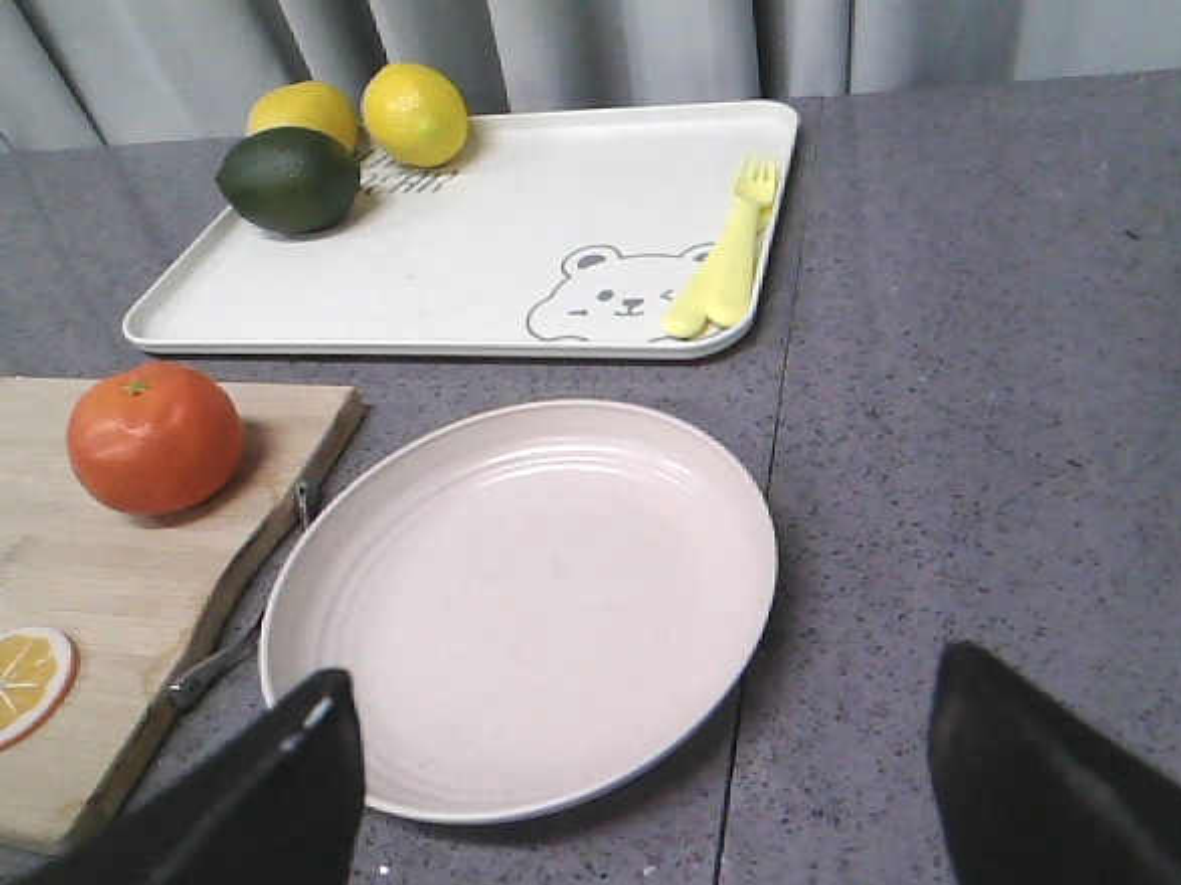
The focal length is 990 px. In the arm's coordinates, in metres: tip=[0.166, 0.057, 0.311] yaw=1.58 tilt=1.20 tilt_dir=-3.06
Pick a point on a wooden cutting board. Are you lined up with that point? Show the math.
Wooden cutting board: at (141, 592)
Where the gripper would land if lowered straight down: below the picture
Error right in the picture ≈ -0.254 m
Error up in the picture ≈ 0.209 m
Picture right, in the arm's axes = (cos(yaw), sin(yaw)) = (cos(1.58), sin(1.58)) = (-0.009, 1.000)
Picture up, in the arm's axes = (-sin(yaw), cos(yaw)) = (-1.000, -0.009)
Move = error right × picture right + error up × picture up = -0.254 × (-0.009, 1.000) + 0.209 × (-1.000, -0.009) = (-0.207, -0.256) m
New position = tip + move = (0.166, 0.057) + (-0.207, -0.256) = (-0.041, -0.199) m
Length of the move = √((-0.207)² + (-0.256)²) = 0.329 m
Lined up (within 0.02 m)? 0.329 ≥ 0.02, so no
